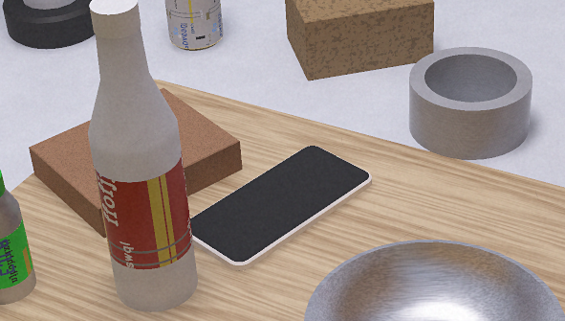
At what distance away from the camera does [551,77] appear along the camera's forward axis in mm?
1064

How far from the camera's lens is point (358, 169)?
95.1 centimetres

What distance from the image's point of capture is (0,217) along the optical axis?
2.675 ft

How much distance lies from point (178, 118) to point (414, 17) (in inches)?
9.49

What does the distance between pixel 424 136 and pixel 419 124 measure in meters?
0.01

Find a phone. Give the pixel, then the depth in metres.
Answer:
[276, 207], 0.916 metres

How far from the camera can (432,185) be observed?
0.94 metres

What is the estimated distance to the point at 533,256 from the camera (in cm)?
86.5

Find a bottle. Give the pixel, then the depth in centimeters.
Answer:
[139, 167], 76.5 centimeters

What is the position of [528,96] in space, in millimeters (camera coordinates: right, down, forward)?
(200, -52, 960)

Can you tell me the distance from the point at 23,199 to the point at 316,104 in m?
0.27

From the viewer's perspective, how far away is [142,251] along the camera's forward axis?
2.643 feet

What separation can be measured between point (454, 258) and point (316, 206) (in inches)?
5.38

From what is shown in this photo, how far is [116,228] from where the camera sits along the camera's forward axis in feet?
2.63

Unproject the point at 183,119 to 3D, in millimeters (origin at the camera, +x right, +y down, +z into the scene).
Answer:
(-83, -34, 986)

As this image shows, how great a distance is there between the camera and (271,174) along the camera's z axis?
0.95 metres
